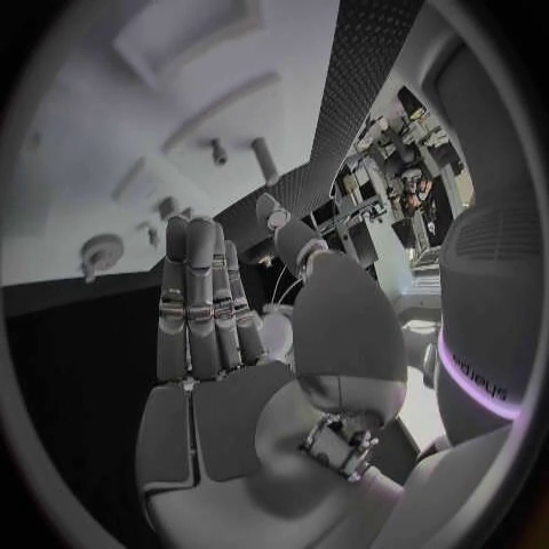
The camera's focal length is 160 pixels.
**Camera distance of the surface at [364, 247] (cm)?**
About 123 centimetres

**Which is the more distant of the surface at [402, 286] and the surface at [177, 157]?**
The surface at [402, 286]

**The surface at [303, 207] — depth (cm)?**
About 53 centimetres

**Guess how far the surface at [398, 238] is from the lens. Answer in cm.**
About 277 centimetres

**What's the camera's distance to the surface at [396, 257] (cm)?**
About 311 centimetres

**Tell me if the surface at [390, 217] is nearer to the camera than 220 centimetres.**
Nope

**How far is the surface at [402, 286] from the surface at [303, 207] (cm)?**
About 427 centimetres

